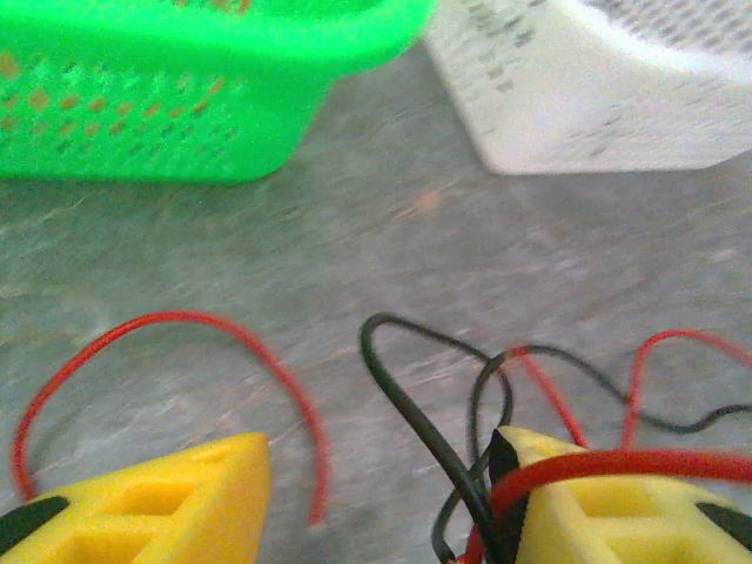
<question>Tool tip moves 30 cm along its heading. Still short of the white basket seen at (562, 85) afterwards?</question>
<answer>No</answer>
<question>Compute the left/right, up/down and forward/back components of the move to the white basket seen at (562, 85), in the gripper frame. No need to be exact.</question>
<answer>7 cm to the right, 6 cm up and 13 cm forward</answer>
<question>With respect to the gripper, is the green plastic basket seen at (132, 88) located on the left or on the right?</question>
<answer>Left</answer>
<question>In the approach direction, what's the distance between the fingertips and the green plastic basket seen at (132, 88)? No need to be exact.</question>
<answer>7 cm</answer>
